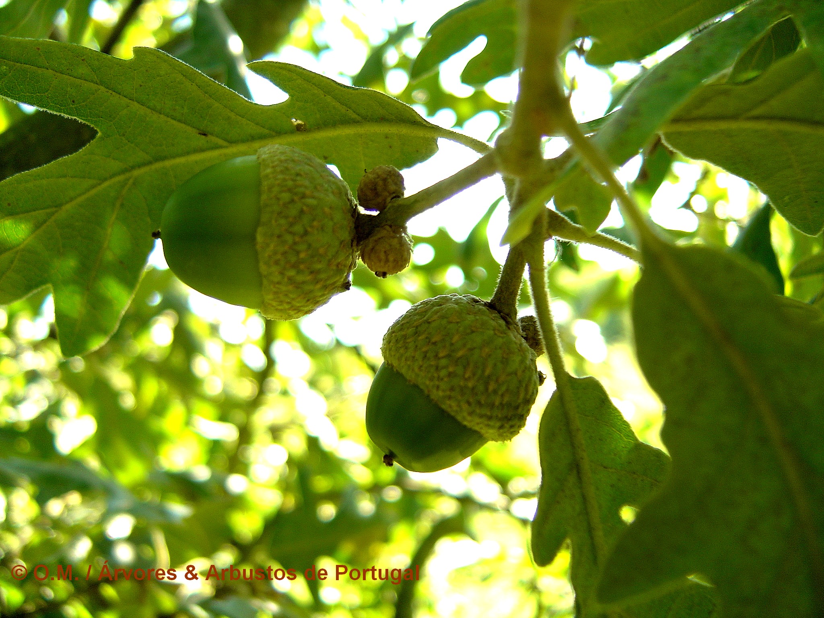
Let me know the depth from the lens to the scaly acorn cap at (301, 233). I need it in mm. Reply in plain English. The scaly acorn cap at (301, 233) appears at a camera distance of 115 mm.
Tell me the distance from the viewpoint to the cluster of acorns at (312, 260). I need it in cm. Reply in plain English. The camera is separated from the cluster of acorns at (312, 260) by 11.6 cm.
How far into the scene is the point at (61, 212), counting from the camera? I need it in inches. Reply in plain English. The camera is separated from the point at (61, 212) by 4.9 in.
